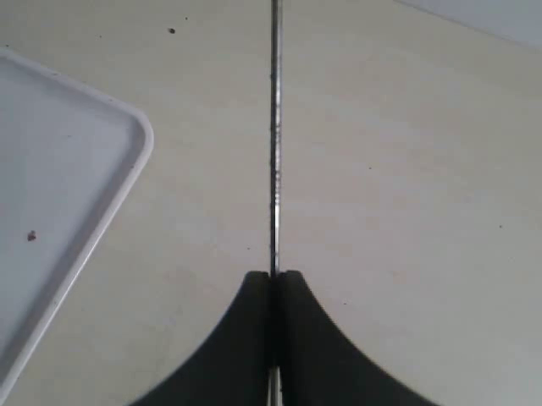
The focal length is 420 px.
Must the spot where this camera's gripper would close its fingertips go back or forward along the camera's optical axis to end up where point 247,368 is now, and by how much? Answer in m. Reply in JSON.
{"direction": "back", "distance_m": 0.049}

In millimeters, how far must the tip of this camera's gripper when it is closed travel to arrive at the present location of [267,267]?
176

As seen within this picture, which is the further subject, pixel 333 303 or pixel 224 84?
pixel 224 84

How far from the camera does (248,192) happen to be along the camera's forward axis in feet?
1.017

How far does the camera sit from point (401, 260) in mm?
302

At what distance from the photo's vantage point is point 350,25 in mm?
361

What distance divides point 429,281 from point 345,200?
8.2 centimetres

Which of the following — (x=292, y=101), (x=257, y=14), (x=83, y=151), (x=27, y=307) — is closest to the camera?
(x=27, y=307)

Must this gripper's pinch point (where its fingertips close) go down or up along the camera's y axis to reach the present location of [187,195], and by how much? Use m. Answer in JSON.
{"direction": "up", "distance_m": 0.026}

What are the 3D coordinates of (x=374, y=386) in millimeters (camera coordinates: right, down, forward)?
(16, 31, 65)

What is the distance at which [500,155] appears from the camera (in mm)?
332

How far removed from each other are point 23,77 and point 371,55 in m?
0.277

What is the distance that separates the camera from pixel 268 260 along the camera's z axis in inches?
11.64

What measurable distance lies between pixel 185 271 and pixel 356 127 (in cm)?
17.2

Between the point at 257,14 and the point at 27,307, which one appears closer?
the point at 27,307

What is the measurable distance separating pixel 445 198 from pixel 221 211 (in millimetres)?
169

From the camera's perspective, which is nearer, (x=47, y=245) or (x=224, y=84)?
(x=47, y=245)

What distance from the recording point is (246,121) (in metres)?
0.328

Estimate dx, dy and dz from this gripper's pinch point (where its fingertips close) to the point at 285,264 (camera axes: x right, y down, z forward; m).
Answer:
(0.010, 0.022, 0.176)

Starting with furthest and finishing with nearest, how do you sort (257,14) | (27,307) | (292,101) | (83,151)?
(257,14)
(292,101)
(83,151)
(27,307)

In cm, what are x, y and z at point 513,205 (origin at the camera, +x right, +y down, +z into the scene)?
(18.5, 1.5, 32.0)

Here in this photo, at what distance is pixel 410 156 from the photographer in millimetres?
327

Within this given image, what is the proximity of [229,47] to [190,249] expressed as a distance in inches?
6.65

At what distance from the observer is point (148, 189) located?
0.305 meters

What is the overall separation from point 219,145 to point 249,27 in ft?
0.363

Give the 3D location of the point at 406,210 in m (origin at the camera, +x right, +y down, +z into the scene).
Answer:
(0.102, 0.018, 0.313)

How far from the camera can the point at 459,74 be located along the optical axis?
1.158 ft
